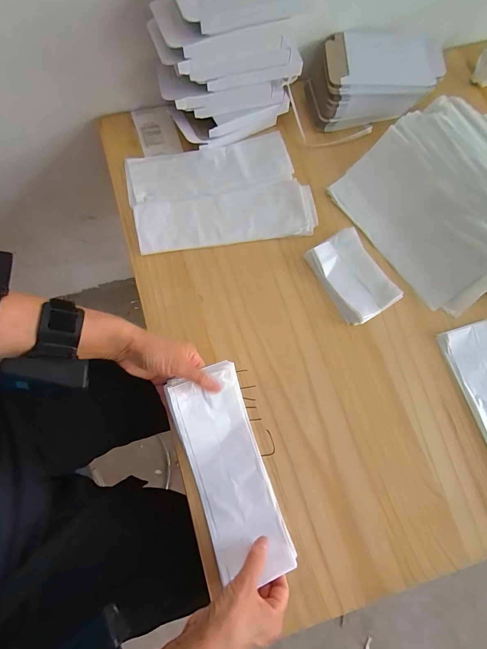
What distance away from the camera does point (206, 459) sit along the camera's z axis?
14.91 inches

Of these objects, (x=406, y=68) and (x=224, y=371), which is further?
(x=406, y=68)

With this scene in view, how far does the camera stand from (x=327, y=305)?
45.1 cm

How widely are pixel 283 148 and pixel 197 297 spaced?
0.890ft

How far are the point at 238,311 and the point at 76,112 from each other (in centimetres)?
41.9

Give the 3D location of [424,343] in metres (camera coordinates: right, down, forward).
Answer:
(0.255, 0.030, 0.430)

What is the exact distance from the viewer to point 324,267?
0.453 metres

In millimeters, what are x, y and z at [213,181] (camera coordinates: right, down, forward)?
(-44, -215, 507)

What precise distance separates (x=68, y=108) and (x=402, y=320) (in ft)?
1.985

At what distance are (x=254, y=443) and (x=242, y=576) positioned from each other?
0.137 m

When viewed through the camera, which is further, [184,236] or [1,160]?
[1,160]

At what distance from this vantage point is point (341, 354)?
428 millimetres

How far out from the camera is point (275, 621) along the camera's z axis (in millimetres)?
277

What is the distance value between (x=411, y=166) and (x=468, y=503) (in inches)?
17.83

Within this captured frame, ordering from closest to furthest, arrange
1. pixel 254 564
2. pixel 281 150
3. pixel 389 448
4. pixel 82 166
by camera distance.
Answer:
pixel 254 564
pixel 389 448
pixel 281 150
pixel 82 166

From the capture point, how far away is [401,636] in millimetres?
678

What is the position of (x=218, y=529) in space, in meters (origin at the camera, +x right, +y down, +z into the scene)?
(-0.029, 0.241, 0.347)

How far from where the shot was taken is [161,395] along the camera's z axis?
39.7 centimetres

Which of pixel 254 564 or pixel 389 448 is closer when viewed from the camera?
pixel 254 564

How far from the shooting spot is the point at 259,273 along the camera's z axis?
469mm

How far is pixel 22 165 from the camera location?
1.899ft

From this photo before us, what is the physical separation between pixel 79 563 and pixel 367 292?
0.493 meters

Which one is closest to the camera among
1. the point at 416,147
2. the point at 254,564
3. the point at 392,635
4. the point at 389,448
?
the point at 254,564
